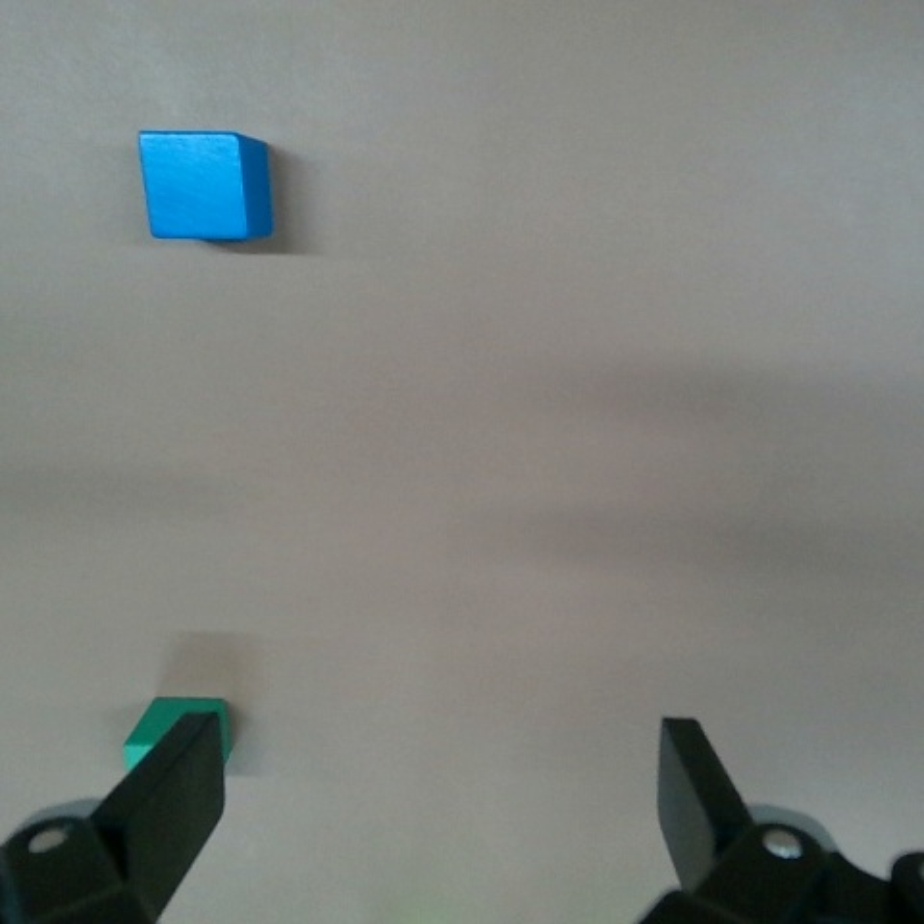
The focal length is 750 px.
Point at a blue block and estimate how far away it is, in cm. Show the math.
Pixel: (205, 178)
Edge pixels: (145, 185), (268, 185)
Size in the image = 268 - 145 = 123 px
Real size ≈ 6.0 cm
Distance from the camera = focal length · real size / size in the image = 750 · 6.0 / 123 = 36.6 cm
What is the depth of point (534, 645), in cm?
50.8
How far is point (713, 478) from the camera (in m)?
0.47
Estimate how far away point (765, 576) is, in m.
0.49
